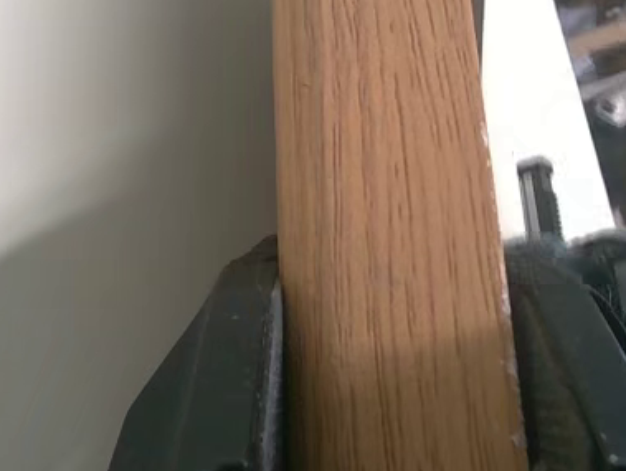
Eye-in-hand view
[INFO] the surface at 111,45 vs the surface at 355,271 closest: surface at 355,271
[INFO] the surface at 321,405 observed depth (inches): 2.8
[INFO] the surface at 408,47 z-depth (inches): 3.3
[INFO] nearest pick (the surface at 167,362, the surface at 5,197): surface at 167,362
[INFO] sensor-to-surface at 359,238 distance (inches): 2.9
